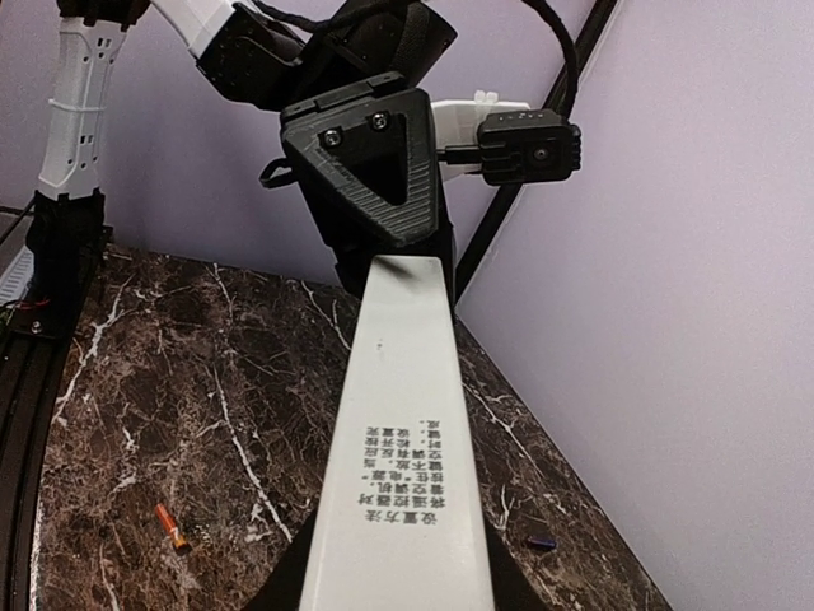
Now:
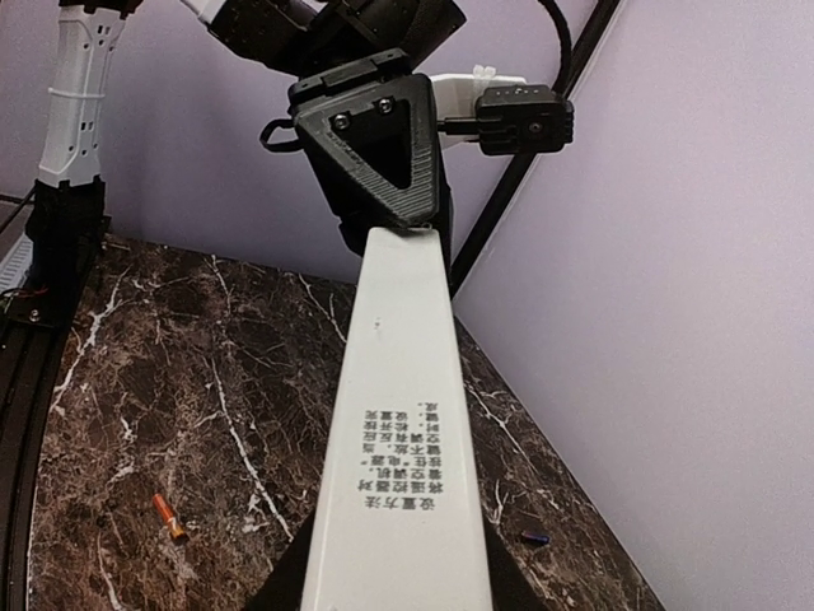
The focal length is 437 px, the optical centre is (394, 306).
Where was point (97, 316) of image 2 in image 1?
[99, 326]
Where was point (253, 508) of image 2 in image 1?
[256, 517]
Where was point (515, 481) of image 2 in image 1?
[522, 486]
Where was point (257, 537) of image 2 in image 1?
[260, 547]
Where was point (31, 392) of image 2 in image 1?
[33, 404]
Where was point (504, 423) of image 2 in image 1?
[509, 427]
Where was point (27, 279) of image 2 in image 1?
[29, 291]
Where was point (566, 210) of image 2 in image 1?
[569, 211]
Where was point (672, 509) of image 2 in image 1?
[680, 512]
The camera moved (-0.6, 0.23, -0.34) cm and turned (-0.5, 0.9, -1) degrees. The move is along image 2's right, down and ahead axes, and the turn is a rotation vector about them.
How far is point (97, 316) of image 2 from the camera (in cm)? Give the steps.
Same point in image 1: (99, 326)
Lens distortion: too large to triangulate
Estimated depth ≈ 44.7 cm
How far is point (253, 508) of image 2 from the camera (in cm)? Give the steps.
Same point in image 1: (256, 517)
Lens distortion: too large to triangulate
Estimated depth ≈ 35.9 cm
